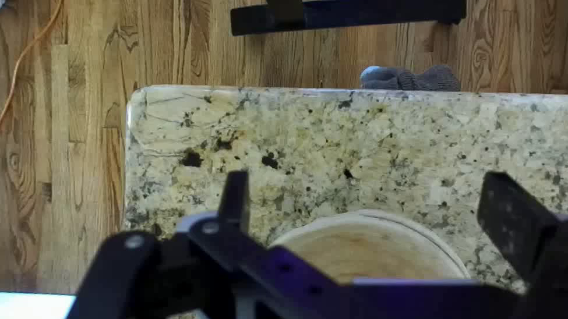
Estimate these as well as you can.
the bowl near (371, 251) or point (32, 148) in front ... the bowl near (371, 251)
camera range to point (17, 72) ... 1539 millimeters
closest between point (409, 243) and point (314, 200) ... point (409, 243)
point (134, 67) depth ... 1494 millimeters
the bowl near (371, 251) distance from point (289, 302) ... 329 millimeters
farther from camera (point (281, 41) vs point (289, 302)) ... point (281, 41)
